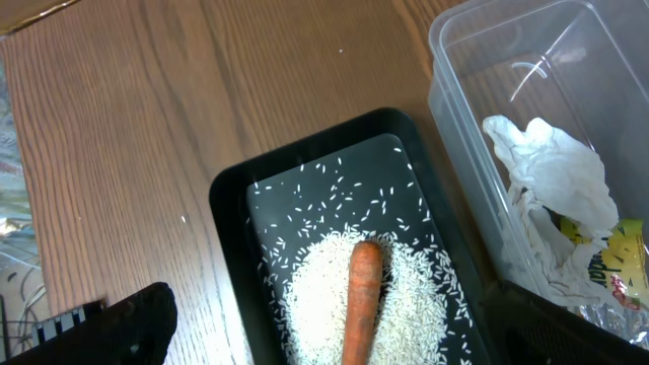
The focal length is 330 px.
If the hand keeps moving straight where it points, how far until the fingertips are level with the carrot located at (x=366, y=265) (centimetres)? The carrot located at (x=366, y=265) is 13.9 centimetres ahead.
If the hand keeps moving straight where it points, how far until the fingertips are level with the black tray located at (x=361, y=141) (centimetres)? The black tray located at (x=361, y=141) is 22.5 centimetres ahead.
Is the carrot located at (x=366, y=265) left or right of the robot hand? Pretty sure it's right.
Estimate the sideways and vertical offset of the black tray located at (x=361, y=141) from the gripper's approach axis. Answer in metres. The sideways and vertical offset from the gripper's axis to the black tray located at (x=361, y=141) is 0.033 metres right and 0.029 metres down.
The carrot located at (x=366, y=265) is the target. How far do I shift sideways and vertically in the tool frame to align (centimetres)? The in-plane displacement from the gripper axis to the carrot located at (x=366, y=265) amounts to 3.2 centimetres right and 10.5 centimetres down.
